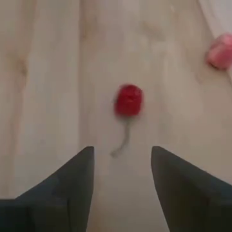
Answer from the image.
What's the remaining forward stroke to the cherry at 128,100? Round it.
5 cm

